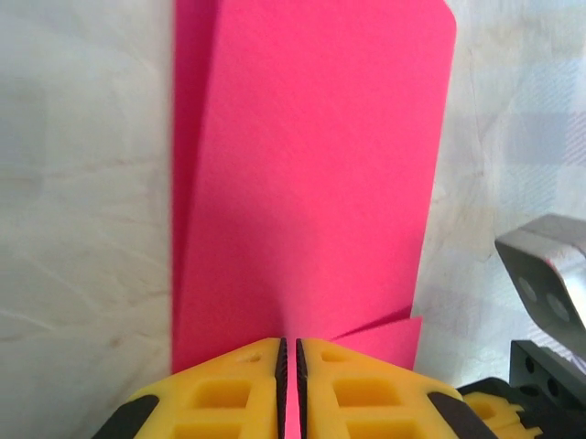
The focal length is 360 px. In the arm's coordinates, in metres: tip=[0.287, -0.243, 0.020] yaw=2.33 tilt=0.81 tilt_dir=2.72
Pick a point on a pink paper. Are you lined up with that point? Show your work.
Pink paper: at (324, 102)
Going straight down, the gripper lands at: (278, 350)
Error right in the picture ≈ 0.015 m
Error up in the picture ≈ 0.065 m
Picture right, in the arm's axes = (cos(yaw), sin(yaw)) = (cos(2.33), sin(2.33)) = (-0.688, 0.725)
Picture up, in the arm's axes = (-sin(yaw), cos(yaw)) = (-0.725, -0.688)
Move = error right * picture right + error up * picture up = 0.015 * (-0.688, 0.725) + 0.065 * (-0.725, -0.688) = (-0.057, -0.034) m
Goal = tip + move = (0.287, -0.243) + (-0.057, -0.034) = (0.230, -0.277) m
Distance to move = sqrt((-0.057)^2 + (-0.034)^2) = 0.066 m
Lined up (within 0.02 m)? 0.066 >= 0.02, so no
